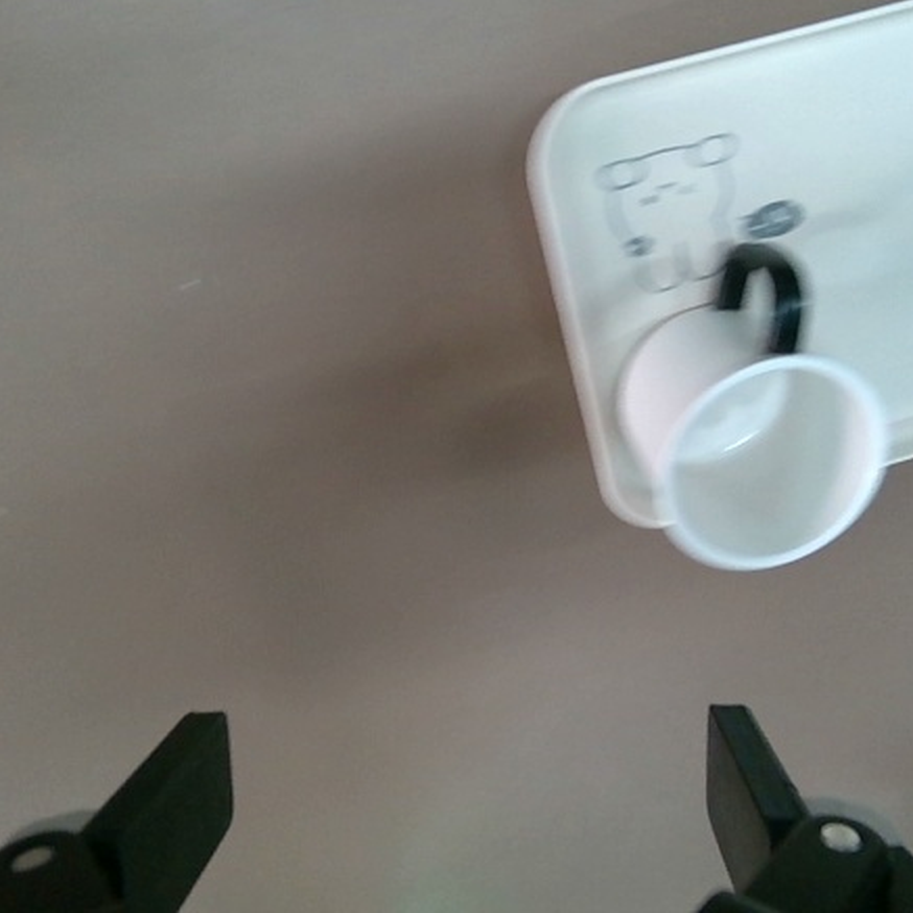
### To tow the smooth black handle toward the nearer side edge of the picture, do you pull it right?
yes

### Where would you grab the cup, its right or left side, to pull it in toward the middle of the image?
left

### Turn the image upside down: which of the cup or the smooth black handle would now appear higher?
the cup

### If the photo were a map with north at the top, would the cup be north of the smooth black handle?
no

